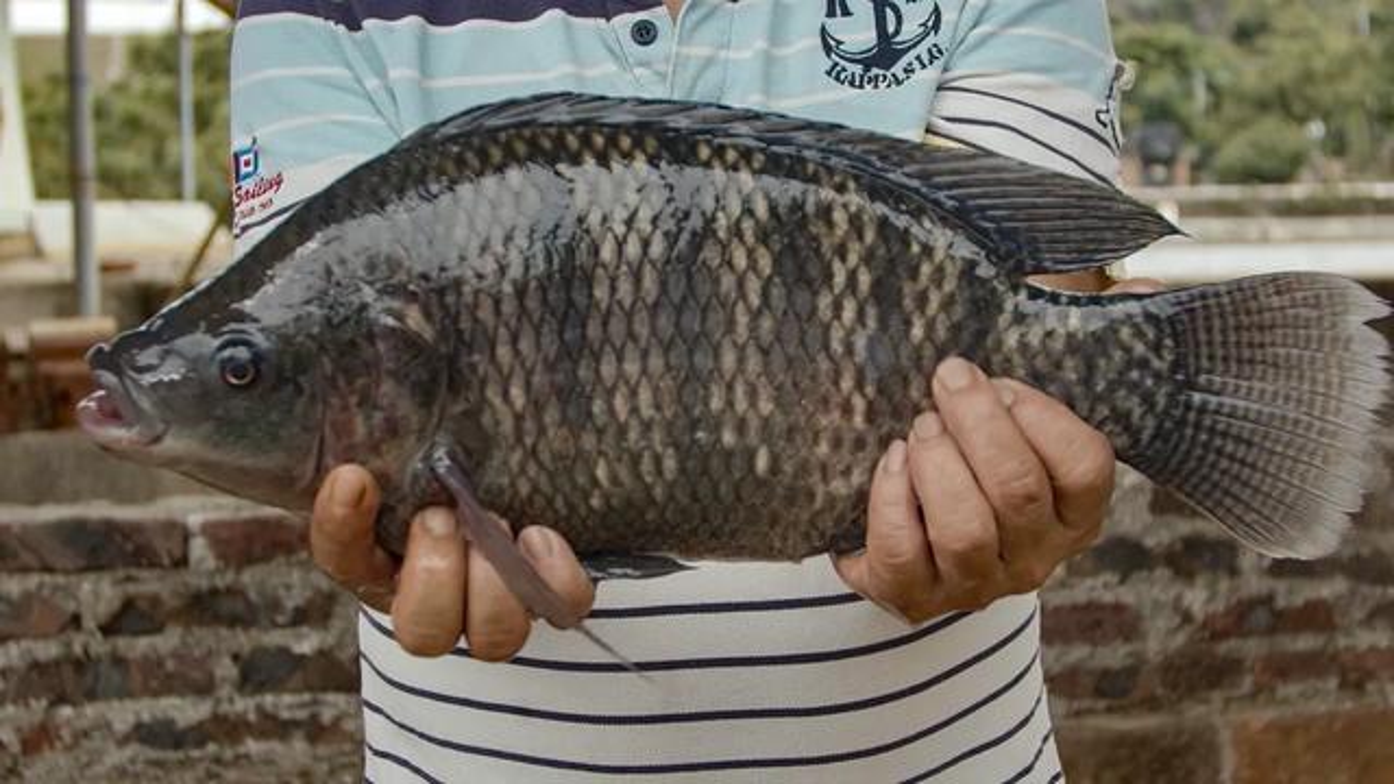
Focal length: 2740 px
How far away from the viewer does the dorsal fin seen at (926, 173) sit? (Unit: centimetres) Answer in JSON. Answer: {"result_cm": 86.9}
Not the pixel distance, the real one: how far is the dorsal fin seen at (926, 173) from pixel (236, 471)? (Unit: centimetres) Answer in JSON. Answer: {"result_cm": 23.7}
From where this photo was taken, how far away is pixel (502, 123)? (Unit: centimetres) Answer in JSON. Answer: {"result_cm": 85.6}
